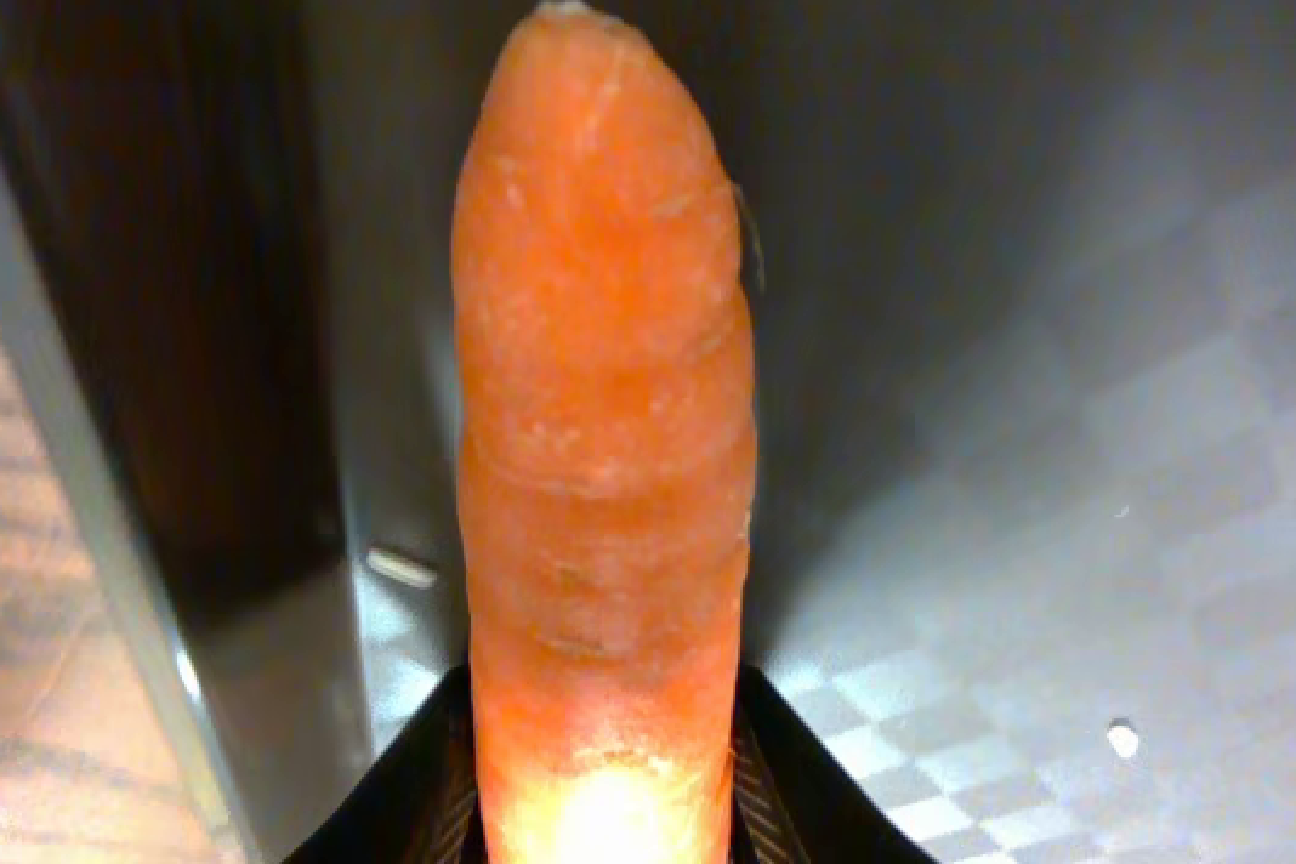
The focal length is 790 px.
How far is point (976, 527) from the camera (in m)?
0.081
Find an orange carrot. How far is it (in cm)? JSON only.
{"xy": [600, 316], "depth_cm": 5.3}
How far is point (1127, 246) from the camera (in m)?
0.061
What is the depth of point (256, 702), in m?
0.100
